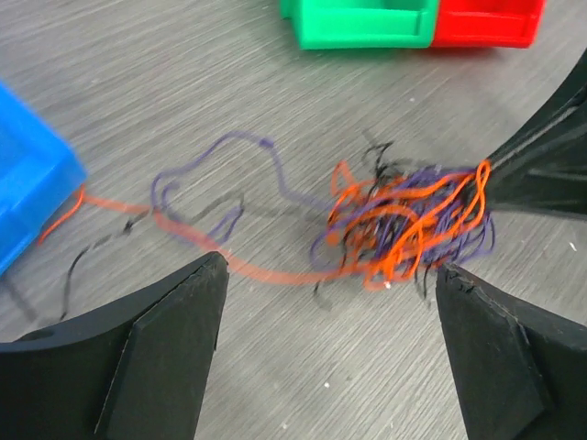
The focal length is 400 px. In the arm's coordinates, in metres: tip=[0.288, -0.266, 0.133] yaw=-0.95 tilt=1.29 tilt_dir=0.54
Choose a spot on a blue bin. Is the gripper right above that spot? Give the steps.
Blue bin: at (16, 170)
Where the gripper would land: (283, 321)
Error right in the picture ≈ -0.143 m
Error up in the picture ≈ 0.057 m
Picture right, in the arm's axes = (cos(yaw), sin(yaw)) = (cos(-0.95), sin(-0.95)) = (0.582, -0.813)
Picture up, in the arm's axes = (-sin(yaw), cos(yaw)) = (0.813, 0.582)
Move = error right * picture right + error up * picture up = -0.143 * (0.582, -0.813) + 0.057 * (0.813, 0.582) = (-0.037, 0.149) m
Target = tip + move = (0.288, -0.266) + (-0.037, 0.149) = (0.251, -0.117) m
Distance to move = sqrt((-0.037)^2 + 0.149^2) = 0.154 m
Lined up (within 0.02 m)? 0.154 >= 0.02, so no
